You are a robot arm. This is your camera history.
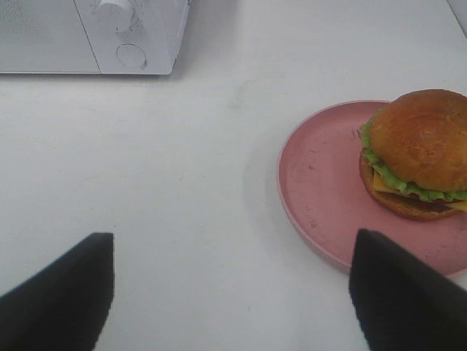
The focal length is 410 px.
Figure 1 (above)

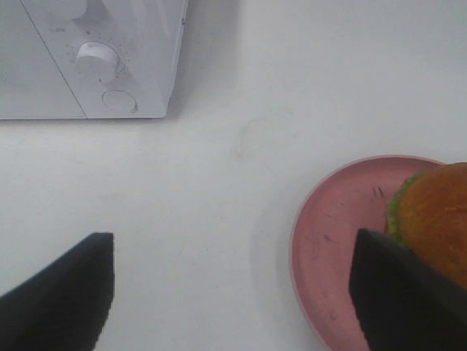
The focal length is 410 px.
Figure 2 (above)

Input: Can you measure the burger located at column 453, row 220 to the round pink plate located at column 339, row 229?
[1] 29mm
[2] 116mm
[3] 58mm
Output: 2
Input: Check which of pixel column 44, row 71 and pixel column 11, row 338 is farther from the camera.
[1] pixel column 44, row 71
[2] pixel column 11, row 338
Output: 1
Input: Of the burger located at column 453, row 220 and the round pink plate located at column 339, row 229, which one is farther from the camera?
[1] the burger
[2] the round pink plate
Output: 2
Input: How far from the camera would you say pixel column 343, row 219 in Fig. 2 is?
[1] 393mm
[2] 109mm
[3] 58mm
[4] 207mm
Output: 1
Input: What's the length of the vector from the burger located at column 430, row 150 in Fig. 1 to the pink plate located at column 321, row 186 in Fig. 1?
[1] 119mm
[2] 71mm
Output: 1
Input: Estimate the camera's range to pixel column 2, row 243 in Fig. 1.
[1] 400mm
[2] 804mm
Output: 1
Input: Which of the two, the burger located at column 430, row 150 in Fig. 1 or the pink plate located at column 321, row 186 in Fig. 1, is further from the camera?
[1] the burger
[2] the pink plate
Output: 2
